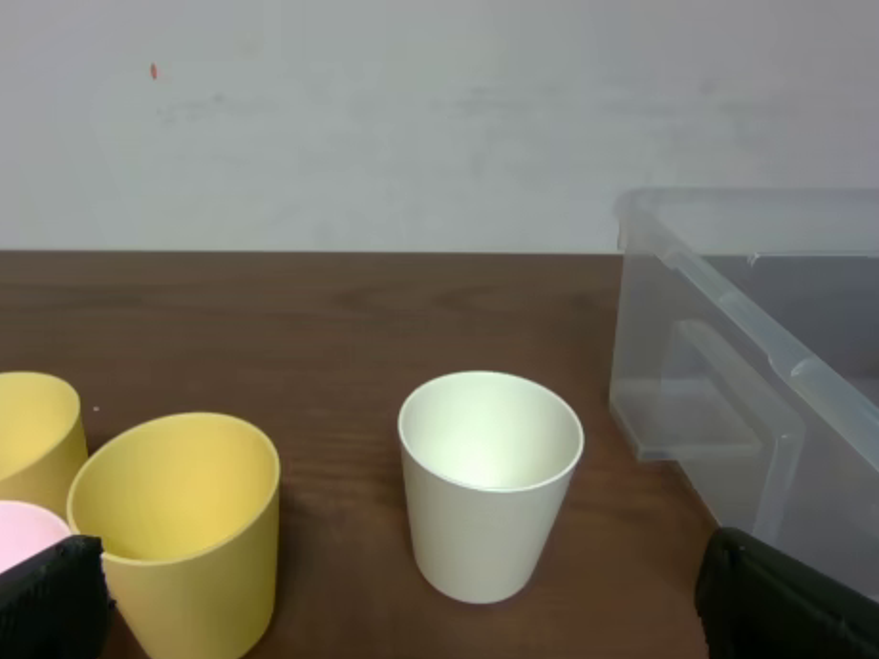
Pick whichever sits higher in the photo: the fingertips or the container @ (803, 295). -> the container @ (803, 295)
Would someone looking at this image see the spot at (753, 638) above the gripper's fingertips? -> no
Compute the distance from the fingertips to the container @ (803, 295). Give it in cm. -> 38.5
